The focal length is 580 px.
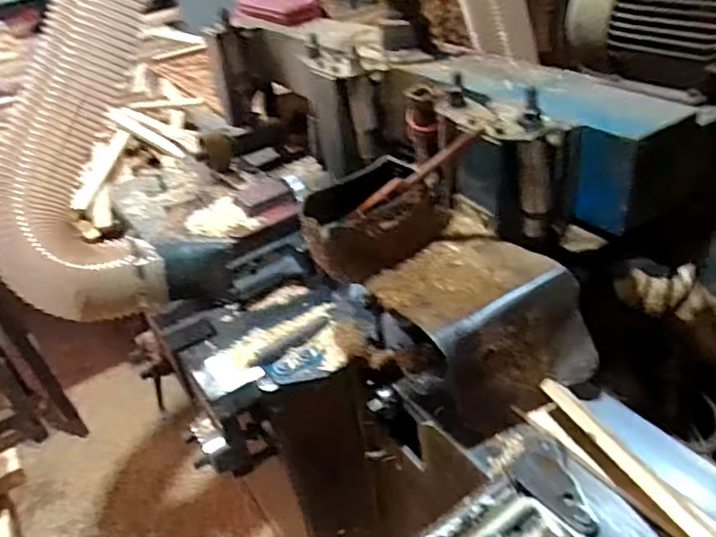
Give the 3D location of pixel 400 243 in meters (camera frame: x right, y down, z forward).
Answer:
(0.057, -0.033, 0.781)

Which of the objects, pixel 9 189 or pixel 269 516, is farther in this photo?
pixel 269 516

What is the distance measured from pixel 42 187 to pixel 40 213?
0.05 m

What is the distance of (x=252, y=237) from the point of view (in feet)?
3.37

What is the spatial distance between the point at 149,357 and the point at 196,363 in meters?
0.21

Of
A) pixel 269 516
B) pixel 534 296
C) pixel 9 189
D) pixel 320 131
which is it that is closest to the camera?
pixel 534 296

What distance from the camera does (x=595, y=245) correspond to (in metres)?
0.96

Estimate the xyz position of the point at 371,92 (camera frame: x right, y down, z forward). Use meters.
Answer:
(0.023, -0.306, 1.015)

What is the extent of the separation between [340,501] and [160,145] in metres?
1.22

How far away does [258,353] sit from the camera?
3.107ft

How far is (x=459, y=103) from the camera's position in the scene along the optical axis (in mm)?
835

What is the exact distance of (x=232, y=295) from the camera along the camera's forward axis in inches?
40.79

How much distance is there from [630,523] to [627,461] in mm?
73

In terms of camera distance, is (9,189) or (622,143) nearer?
(622,143)

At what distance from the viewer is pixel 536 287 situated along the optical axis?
706 mm

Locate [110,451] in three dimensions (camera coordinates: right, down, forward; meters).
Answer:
(-0.785, 0.579, 1.847)

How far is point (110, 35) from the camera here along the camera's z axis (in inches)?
35.64

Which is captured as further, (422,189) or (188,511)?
(188,511)

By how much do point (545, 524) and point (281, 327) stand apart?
0.51m

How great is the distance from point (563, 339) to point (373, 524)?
0.62 metres

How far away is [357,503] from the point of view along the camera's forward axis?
111.3 cm

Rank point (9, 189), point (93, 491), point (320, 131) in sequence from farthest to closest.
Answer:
point (93, 491), point (320, 131), point (9, 189)

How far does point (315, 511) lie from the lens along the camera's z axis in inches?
41.11
